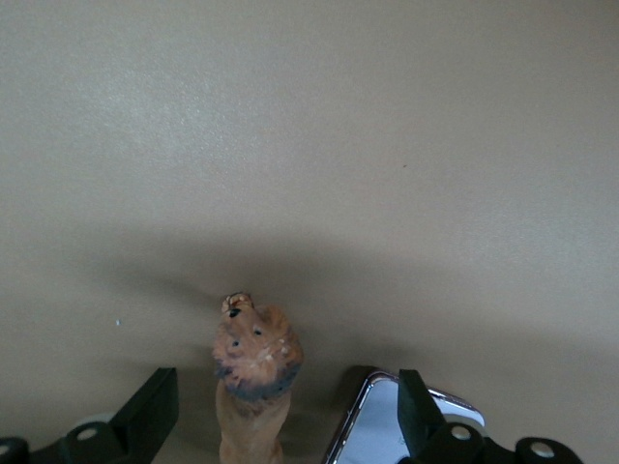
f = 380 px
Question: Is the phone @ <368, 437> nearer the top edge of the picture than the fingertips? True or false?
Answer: False.

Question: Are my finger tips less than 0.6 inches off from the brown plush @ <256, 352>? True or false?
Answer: False

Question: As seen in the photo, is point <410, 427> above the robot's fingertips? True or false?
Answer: False.

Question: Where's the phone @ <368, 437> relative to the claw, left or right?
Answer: The phone @ <368, 437>? right.

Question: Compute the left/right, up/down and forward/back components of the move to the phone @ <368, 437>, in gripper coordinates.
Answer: Shift 1.7 inches to the right, 2.2 inches down and 1.6 inches forward.

